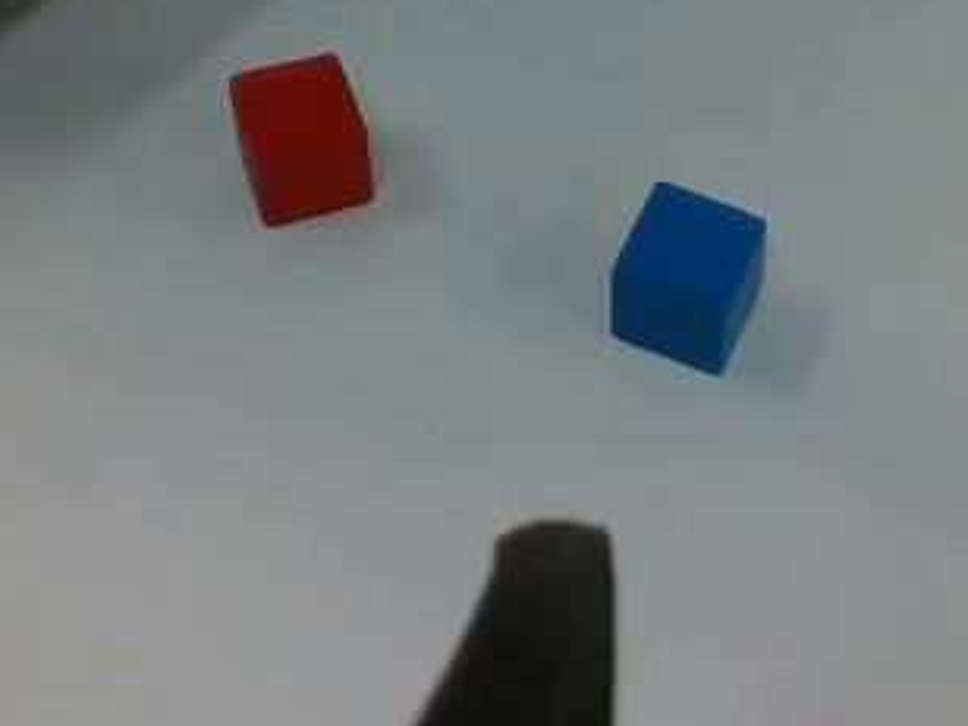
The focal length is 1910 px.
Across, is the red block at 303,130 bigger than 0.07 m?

no

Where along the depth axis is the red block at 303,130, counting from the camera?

Depth: 0.463 m.

